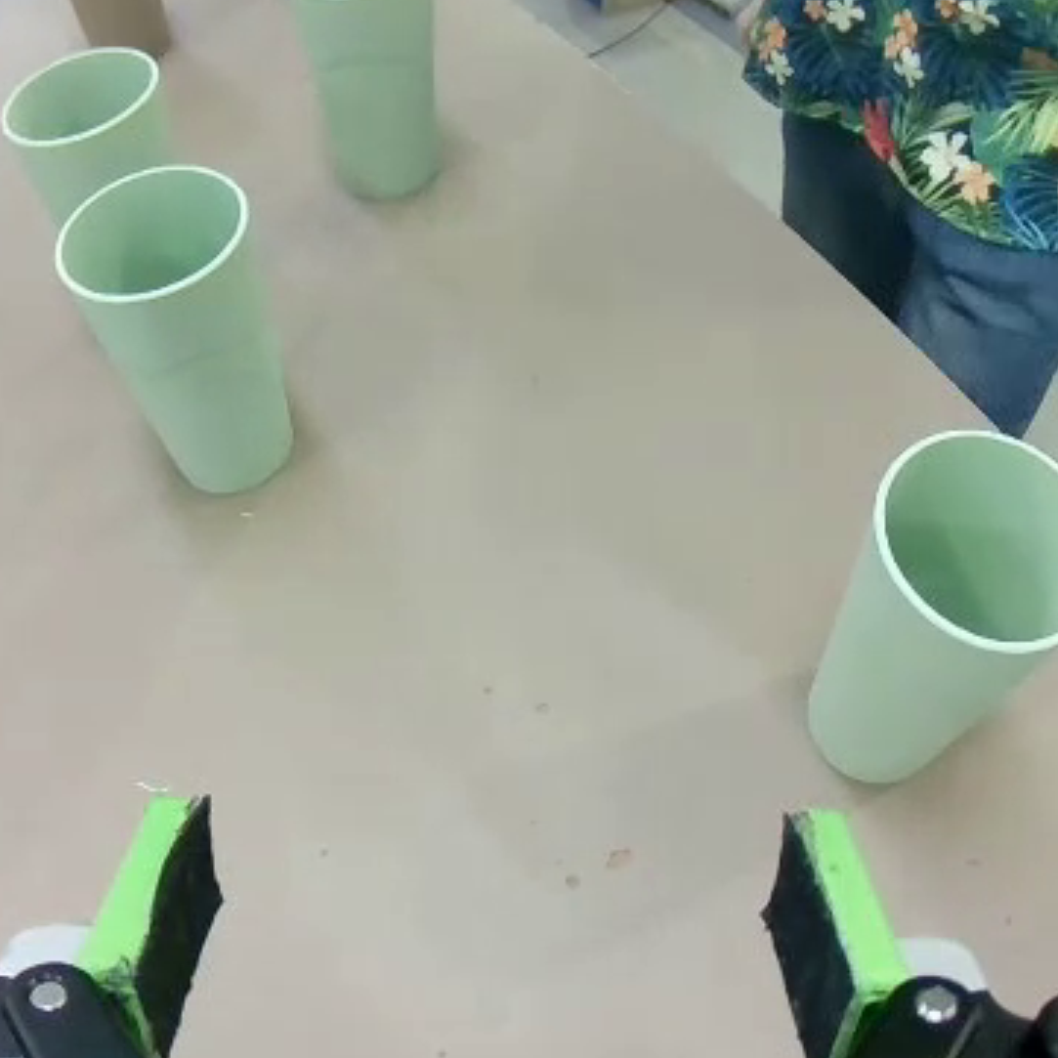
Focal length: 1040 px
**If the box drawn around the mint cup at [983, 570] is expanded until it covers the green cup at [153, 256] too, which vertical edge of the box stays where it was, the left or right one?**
right

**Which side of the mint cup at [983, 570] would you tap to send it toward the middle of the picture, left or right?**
right

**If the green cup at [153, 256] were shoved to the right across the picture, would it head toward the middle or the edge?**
the middle

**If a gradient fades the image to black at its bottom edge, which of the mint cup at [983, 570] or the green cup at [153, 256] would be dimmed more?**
the mint cup

